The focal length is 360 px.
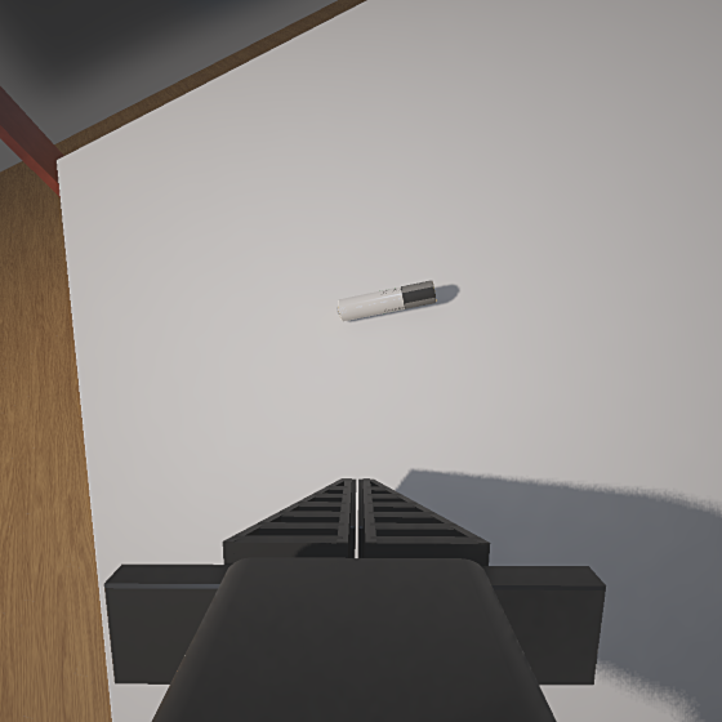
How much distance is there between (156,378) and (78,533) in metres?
1.334

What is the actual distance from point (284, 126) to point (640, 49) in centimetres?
26.0

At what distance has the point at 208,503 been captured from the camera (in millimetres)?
138

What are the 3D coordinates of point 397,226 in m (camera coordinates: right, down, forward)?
(0.021, -0.075, 0.200)

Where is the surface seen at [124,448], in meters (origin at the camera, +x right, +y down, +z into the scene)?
(-0.107, 0.039, 0.161)

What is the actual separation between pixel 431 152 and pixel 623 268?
141mm

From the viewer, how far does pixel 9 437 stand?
4.636 ft

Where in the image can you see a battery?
(387, 301)

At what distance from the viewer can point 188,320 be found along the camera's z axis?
0.198m

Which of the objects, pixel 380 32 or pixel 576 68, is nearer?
pixel 576 68

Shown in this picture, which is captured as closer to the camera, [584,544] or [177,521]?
[584,544]

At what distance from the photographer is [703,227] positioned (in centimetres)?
15.3

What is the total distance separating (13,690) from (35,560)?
316mm

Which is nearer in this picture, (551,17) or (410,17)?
(551,17)

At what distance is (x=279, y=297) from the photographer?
19.1 centimetres

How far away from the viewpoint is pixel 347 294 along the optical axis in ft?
0.592

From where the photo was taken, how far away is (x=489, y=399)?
134 mm

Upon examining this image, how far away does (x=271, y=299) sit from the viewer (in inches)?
7.54
